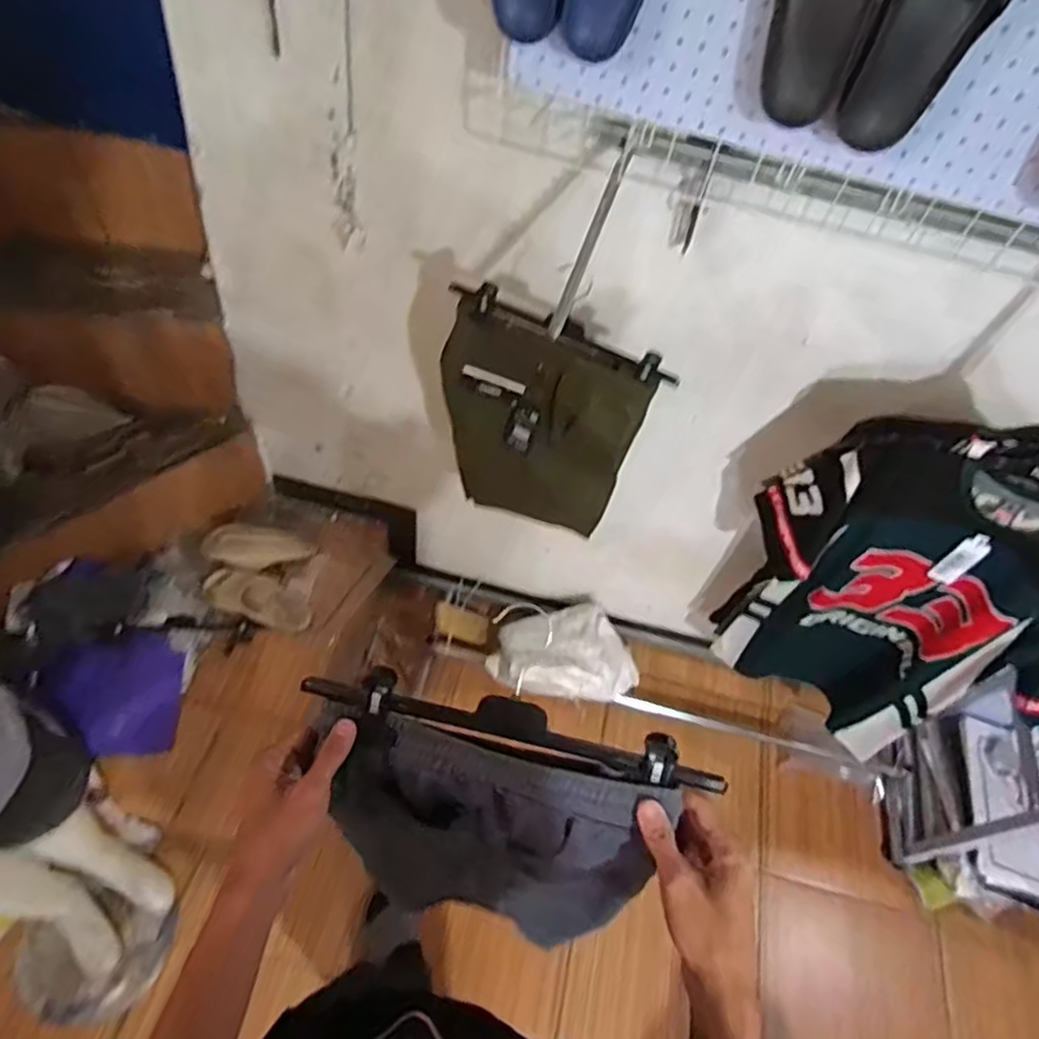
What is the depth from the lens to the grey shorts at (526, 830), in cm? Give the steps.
Edge pixels: (332, 787), (654, 874)
True size across the view ≈ 32.6 cm
Size in the image = √((654 − 332)² + (874 − 787)²) = 334 px
Focal length ≈ 670 px
Distance = focal length × true size / size in the image = 670 × 32.6 / 334 = 65.4 cm
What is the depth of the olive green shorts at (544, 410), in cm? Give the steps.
Edge pixels: (452, 288), (676, 385)
True size across the view ≈ 40.5 cm
Size in the image = √((676 − 452)² + (385 − 288)²) = 244 px
Distance = focal length × true size / size in the image = 670 × 40.5 / 244 = 111.2 cm
